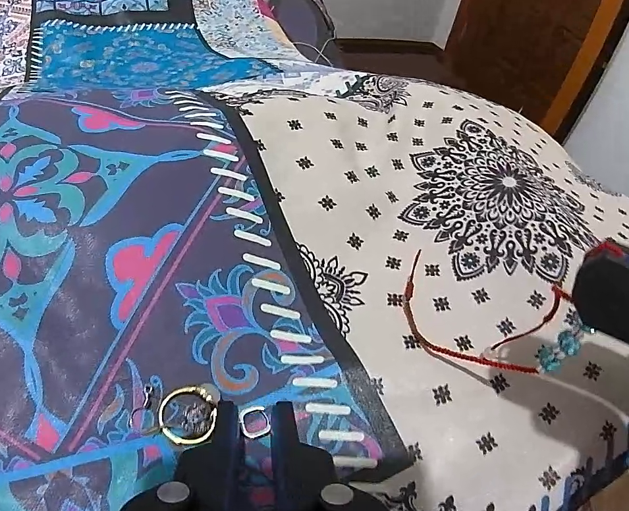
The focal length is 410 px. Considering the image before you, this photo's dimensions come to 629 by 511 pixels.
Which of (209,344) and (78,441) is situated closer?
(78,441)

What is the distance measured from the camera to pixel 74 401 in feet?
0.34

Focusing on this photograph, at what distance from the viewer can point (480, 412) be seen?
124 millimetres

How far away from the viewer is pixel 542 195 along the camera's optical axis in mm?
166

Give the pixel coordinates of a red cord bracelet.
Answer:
(460,356)

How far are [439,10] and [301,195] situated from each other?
213.9cm

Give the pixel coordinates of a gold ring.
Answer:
(188, 415)

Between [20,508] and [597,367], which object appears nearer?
[20,508]

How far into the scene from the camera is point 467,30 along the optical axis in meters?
1.66

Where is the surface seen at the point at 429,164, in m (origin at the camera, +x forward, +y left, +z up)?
(0.202, -0.060, 0.048)

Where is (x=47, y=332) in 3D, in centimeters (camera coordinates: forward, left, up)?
(10.9, 8.6, -2.3)

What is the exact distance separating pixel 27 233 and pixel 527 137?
10.83 inches

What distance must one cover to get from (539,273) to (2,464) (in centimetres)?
20.1

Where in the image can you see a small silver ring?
[254, 421]

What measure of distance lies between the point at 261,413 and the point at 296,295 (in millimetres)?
46

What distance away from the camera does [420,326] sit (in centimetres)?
15.0

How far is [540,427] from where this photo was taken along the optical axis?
4.41 inches

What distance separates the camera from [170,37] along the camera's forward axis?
17.88 inches

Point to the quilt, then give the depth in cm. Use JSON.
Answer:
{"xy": [26, 285], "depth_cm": 11.2}

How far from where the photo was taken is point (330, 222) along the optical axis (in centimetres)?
17.1

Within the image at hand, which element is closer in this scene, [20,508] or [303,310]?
[20,508]
